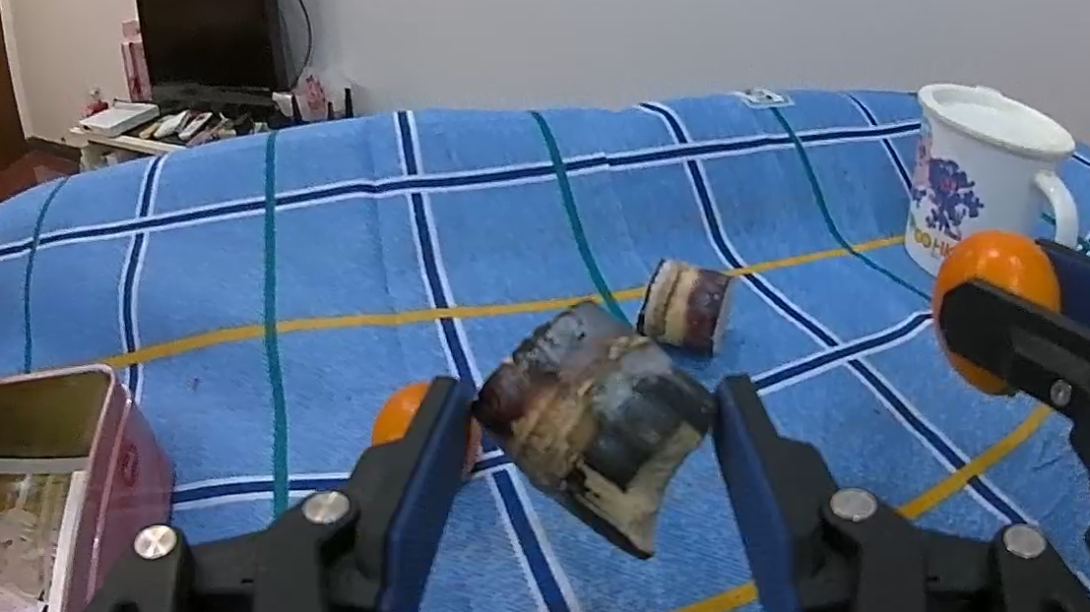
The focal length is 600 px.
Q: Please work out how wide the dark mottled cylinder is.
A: 3.7cm
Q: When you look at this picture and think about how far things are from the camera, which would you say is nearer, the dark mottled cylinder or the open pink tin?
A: the dark mottled cylinder
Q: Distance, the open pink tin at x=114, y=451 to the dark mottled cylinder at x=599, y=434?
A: 15.5cm
